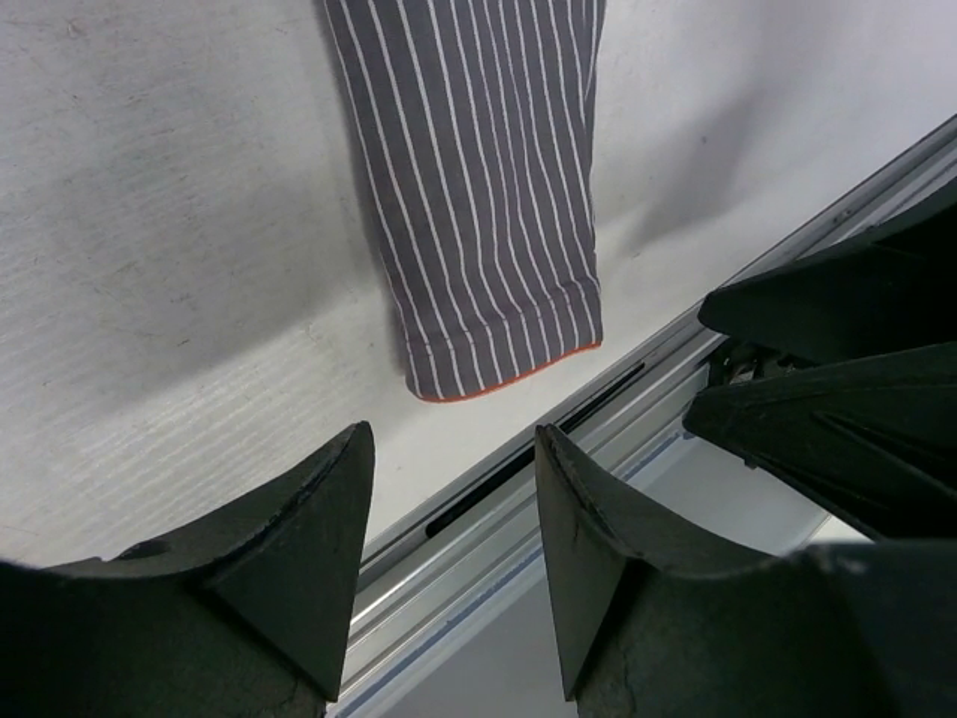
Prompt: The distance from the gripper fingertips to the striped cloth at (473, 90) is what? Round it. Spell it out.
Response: Ten centimetres

